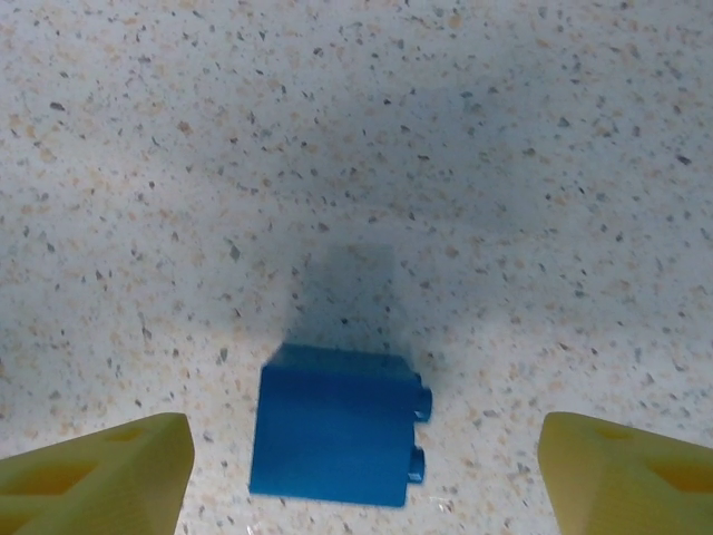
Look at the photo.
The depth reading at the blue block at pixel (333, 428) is 104 mm.
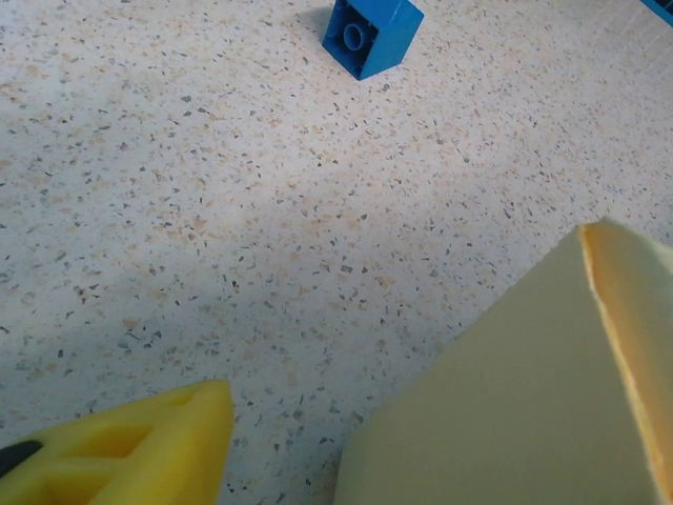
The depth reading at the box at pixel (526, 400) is 61 mm.
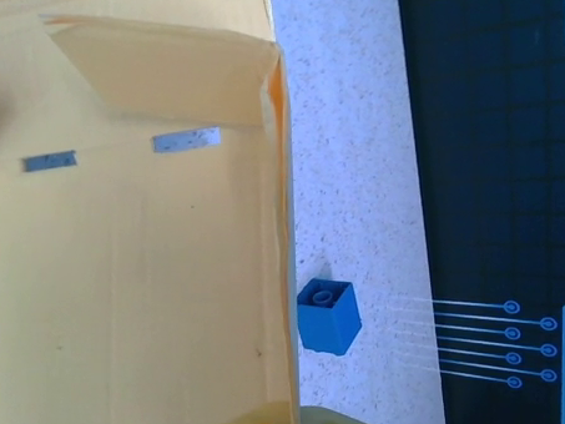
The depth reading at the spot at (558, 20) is 440 mm.
